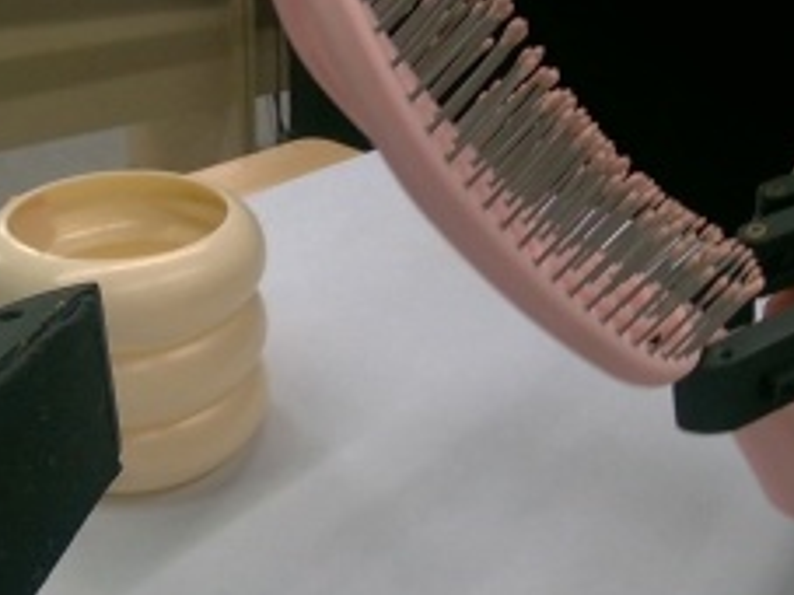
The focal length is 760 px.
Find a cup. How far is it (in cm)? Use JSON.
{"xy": [138, 334], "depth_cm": 25.5}
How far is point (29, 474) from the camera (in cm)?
7.5
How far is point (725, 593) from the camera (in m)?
0.27
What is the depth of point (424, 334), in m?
0.41
